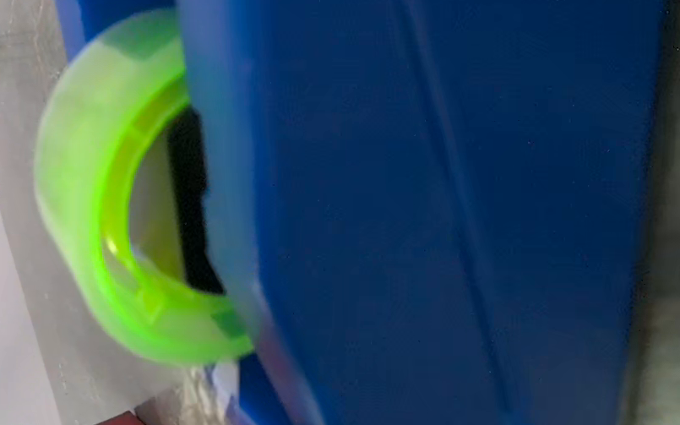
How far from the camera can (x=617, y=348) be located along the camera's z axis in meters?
0.10

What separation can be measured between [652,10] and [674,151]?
0.070 ft

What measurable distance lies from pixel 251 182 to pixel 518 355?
0.05 m

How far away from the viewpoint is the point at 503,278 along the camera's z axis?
7.7cm

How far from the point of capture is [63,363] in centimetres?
60.0

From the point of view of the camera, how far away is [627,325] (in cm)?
9.6

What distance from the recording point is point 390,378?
7.1cm

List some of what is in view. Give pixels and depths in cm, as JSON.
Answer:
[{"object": "green roll", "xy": [88, 198], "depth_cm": 5.7}, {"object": "blue tape dispenser", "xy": [438, 147], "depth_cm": 6.5}]

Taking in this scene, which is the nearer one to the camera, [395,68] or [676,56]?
[395,68]

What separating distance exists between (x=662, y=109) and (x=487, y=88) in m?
0.04

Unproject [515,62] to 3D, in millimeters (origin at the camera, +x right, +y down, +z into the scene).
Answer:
(18, -15, 68)

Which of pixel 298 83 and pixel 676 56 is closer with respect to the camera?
pixel 298 83

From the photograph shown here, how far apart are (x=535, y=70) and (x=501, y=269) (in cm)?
2.2

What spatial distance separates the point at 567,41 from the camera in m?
0.07

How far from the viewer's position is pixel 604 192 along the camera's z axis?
0.08m

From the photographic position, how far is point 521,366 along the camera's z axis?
0.276 feet

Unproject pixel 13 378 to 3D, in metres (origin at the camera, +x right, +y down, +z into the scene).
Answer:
(-0.478, 0.232, 0.759)
